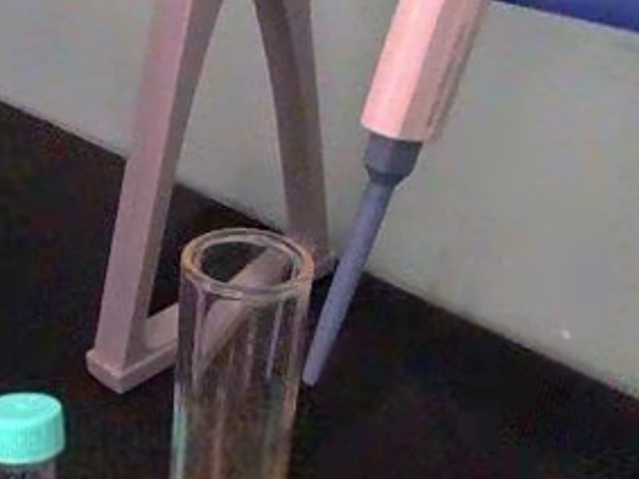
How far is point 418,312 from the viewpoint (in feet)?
1.626

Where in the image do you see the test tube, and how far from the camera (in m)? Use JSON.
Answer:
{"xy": [235, 437], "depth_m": 0.117}

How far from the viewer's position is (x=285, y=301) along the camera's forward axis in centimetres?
10.9

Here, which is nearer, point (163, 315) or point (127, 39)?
point (163, 315)

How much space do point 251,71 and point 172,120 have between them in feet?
0.591

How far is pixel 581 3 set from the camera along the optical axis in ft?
0.897

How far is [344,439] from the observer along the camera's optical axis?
15.90 inches

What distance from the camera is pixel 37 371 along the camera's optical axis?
0.417 metres

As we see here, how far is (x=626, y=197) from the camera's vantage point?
0.427 metres

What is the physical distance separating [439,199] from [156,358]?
6.80 inches

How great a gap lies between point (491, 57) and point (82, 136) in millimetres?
343

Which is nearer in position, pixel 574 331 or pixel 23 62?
pixel 574 331

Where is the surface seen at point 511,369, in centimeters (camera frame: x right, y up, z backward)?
(9.3, -6.4, -46.2)

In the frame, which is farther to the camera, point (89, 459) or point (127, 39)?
point (127, 39)

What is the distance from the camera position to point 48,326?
17.67 inches

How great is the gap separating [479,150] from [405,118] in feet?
0.622

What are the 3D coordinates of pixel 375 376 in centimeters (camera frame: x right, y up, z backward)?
(2.6, -6.7, -44.5)

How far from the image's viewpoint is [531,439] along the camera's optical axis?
41.8 cm
